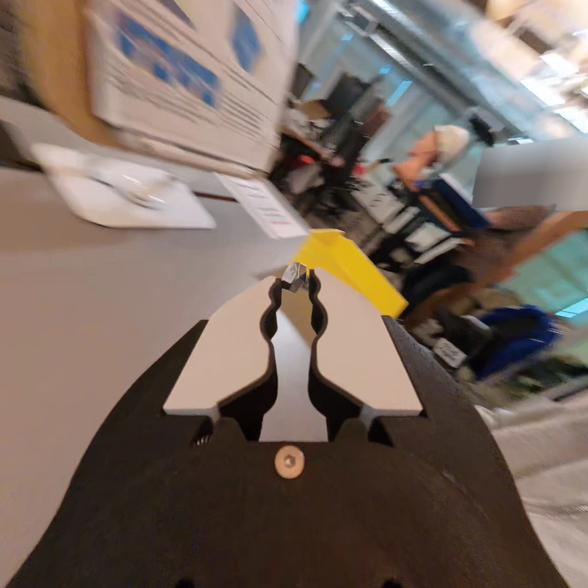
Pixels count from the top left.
[request] Of pixel (572, 487) and pixel (43, 496), which is a longer way from the camera?
[reply] Pixel (572, 487) lies farther out.
[request] Of pixel (86, 327) and pixel (159, 294), which is a longer way from the camera?
[reply] Pixel (159, 294) lies farther out.
[request] Of pixel (316, 157) and pixel (23, 399), which is a longer way from the camera?
[reply] Pixel (316, 157) lies farther out.
